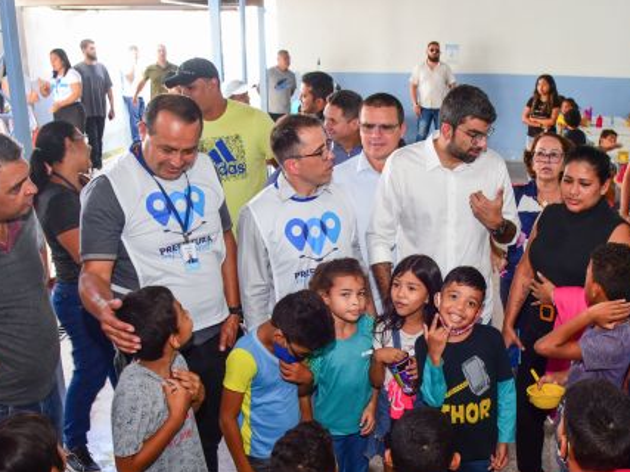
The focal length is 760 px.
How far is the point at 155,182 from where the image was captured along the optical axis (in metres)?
2.87

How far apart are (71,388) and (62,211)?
2.72 feet

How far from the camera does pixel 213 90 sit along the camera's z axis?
3693 mm

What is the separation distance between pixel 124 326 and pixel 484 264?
1.67m

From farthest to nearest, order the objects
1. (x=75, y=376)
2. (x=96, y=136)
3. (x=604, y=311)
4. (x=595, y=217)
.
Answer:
1. (x=96, y=136)
2. (x=75, y=376)
3. (x=595, y=217)
4. (x=604, y=311)

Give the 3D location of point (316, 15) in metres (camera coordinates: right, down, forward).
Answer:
(0.07, -4.08, 14.62)

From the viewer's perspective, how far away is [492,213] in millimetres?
3080

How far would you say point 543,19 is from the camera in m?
12.6

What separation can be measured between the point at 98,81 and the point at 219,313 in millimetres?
8231

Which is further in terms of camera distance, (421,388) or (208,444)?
(208,444)

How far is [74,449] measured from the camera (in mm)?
3635

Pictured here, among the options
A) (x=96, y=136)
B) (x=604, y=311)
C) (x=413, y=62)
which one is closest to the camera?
(x=604, y=311)

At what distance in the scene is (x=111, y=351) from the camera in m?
3.61

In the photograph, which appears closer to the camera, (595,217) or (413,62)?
(595,217)

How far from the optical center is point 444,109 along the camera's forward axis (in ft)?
10.2

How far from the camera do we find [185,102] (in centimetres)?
278

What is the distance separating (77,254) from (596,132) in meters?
7.35

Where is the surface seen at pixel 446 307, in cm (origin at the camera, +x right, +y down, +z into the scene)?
(44, 24, 251)

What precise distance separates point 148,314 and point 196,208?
0.76m

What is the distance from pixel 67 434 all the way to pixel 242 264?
1343 mm

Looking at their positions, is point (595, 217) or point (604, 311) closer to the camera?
point (604, 311)

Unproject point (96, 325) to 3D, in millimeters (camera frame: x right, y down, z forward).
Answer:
(-905, 380, 3329)

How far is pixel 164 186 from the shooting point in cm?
289
